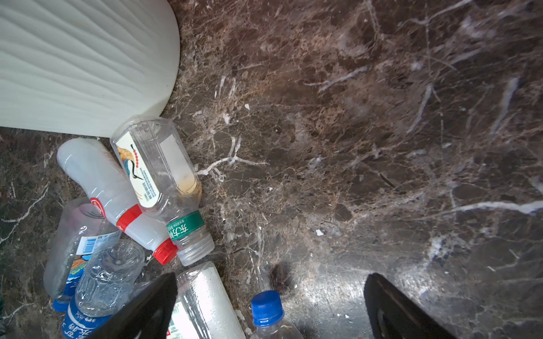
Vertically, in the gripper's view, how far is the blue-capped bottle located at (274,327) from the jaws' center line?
The up/down offset of the blue-capped bottle located at (274,327) from the tool axis, in the gripper's own frame, is 111 mm down.
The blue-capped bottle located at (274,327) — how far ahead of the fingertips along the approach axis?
Along the gripper's pointing direction, the blue-capped bottle located at (274,327) lies ahead of the fingertips by 37 mm.
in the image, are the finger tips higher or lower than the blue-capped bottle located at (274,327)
The finger tips are higher in the image.
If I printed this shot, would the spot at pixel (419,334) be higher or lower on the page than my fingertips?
In the shot, the spot at pixel (419,334) appears lower than the fingertips.
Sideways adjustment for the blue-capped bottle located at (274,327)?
The lateral offset of the blue-capped bottle located at (274,327) from the gripper fingertips is 4 mm to the right.
